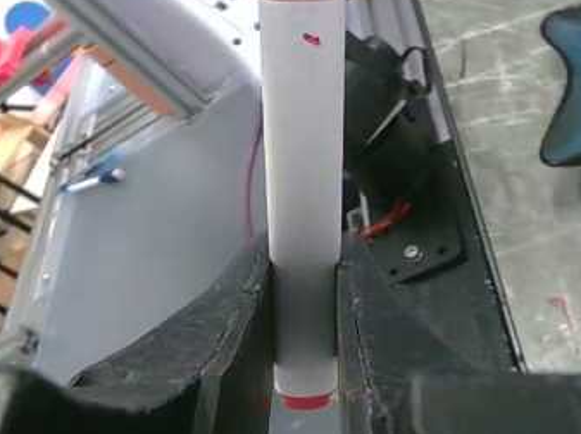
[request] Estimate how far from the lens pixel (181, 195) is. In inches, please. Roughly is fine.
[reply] Roughly 30 in.
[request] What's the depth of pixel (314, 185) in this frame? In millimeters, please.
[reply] Roughly 114 mm.
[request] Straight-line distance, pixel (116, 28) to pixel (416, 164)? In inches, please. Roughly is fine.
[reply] Roughly 16 in.
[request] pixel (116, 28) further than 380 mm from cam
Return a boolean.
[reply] True
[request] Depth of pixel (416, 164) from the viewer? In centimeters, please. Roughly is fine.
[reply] Roughly 52 cm.
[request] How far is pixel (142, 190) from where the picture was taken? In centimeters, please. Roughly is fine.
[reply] Roughly 81 cm.
